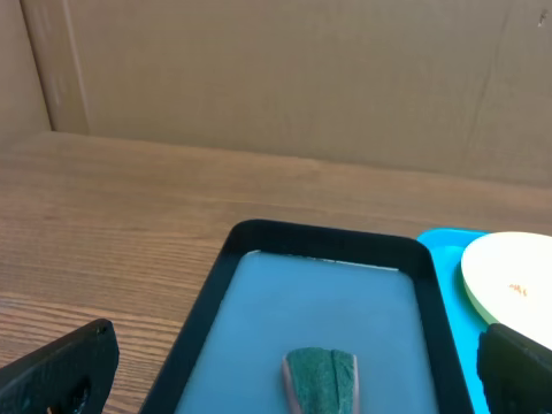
[request] Quick check: how far is the sponge located at (321, 380) from the cardboard wall located at (331, 79)? Reply in plain English.
[reply] I'd say 44 centimetres.
[request] What's the extra depth of the cardboard wall located at (331, 79) beyond the sponge located at (321, 380)? Reply in plain English.
[reply] Just about 31 centimetres.
[request] What's the as-the-crow-flies distance from the point at (403, 37) to the point at (293, 186)? Reply in plain English.
[reply] It comes to 25 centimetres.
[request] The point at (174, 261) and the point at (205, 182): distance? Reply in plain English.
[reply] That's roughly 18 centimetres.
